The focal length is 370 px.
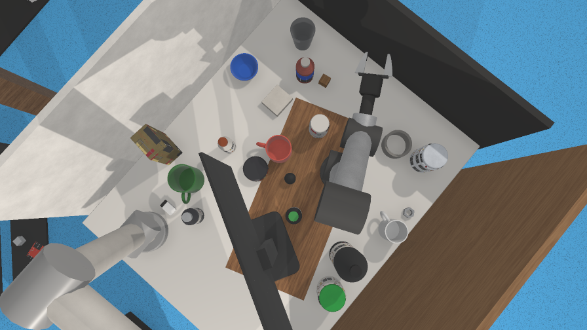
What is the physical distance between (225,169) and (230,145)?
0.669 ft

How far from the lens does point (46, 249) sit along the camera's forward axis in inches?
26.09

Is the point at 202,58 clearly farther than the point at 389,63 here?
Yes

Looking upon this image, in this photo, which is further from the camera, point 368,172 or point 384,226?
point 368,172

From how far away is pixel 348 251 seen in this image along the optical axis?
1.034 m

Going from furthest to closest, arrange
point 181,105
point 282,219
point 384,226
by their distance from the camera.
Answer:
1. point 181,105
2. point 282,219
3. point 384,226

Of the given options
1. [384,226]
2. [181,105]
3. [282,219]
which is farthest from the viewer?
[181,105]

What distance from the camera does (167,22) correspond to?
988 mm

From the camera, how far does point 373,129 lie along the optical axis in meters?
1.163

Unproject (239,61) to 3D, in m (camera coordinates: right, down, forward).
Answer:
(-0.191, -0.365, 1.320)

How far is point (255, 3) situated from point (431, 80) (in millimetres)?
663

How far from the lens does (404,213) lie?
125.7 cm

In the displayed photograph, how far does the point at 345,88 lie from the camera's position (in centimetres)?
132.0

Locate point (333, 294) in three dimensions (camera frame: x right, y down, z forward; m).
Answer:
(0.122, 0.394, 1.131)

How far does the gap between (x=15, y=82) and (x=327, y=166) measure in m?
1.435

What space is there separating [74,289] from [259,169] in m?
0.690

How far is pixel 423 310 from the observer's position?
1018 mm

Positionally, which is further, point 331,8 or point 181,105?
point 181,105

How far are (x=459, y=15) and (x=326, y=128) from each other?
1382 mm

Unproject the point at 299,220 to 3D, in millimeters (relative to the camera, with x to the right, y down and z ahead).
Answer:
(17, 173, 1157)

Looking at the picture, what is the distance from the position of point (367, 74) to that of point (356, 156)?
1.033 feet

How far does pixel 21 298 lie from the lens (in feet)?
2.074

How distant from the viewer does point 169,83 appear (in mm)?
1218
